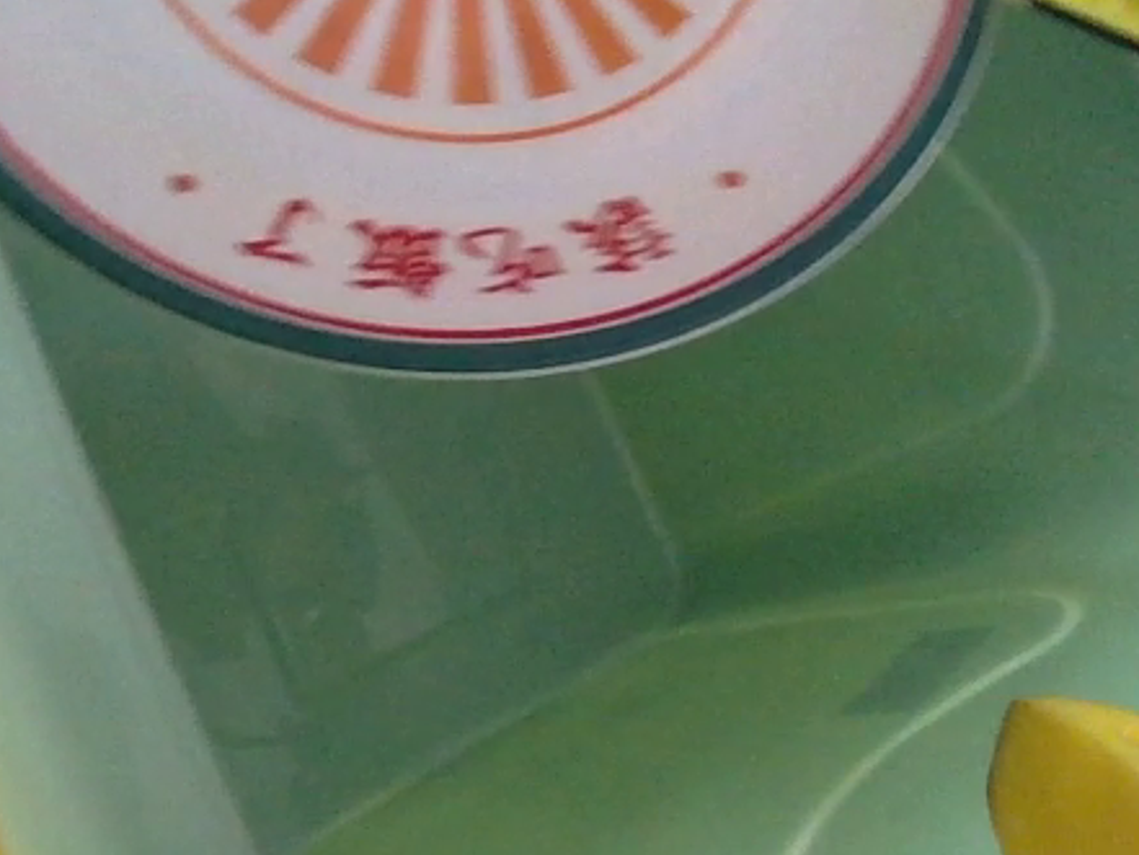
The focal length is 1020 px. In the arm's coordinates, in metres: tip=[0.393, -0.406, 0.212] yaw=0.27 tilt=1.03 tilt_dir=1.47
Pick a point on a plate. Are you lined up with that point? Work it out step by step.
Plate: at (430, 60)
Where the gripper would land, going straight down: (100, 838)
Offset right in the image ≈ -0.002 m
Offset up in the image ≈ 0.099 m
Image right, in the arm's axes = (cos(yaw), sin(yaw)) = (cos(0.27), sin(0.27)) = (0.964, 0.267)
Image up, in the arm's axes = (-sin(yaw), cos(yaw)) = (-0.267, 0.964)
Move = offset right × image right + offset up × image up = -0.002 × (0.964, 0.267) + 0.099 × (-0.267, 0.964) = (-0.028, 0.095) m
Goal = tip + move = (0.393, -0.406) + (-0.028, 0.095) = (0.365, -0.311) m
Distance to move = √((-0.028)² + 0.095²) = 0.099 m
Lined up (within 0.02 m)? 0.099 ≥ 0.02, so no
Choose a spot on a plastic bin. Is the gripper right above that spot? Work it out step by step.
Plastic bin: at (448, 672)
Where the gripper would land, going straight down: (100, 838)
Offset right in the image ≈ 0.087 m
Offset up in the image ≈ 0.044 m
Image right, in the arm's axes = (cos(yaw), sin(yaw)) = (cos(0.27), sin(0.27)) = (0.964, 0.267)
Image up, in the arm's axes = (-sin(yaw), cos(yaw)) = (-0.267, 0.964)
Move = offset right × image right + offset up × image up = 0.087 × (0.964, 0.267) + 0.044 × (-0.267, 0.964) = (0.072, 0.066) m
Goal = tip + move = (0.393, -0.406) + (0.072, 0.066) = (0.465, -0.340) m
Distance to move = √(0.072² + 0.066²) = 0.098 m
Lined up (within 0.02 m)? 0.098 ≥ 0.02, so no
